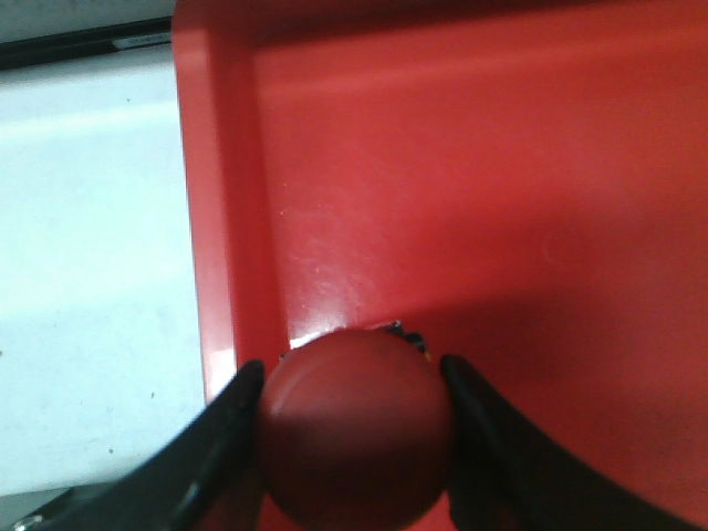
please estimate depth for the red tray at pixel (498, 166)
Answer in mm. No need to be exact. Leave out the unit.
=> 223
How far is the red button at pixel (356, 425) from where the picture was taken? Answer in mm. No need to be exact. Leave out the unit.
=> 91
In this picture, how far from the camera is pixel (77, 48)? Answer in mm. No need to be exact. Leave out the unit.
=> 237
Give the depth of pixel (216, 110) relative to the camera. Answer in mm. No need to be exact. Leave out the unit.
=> 204
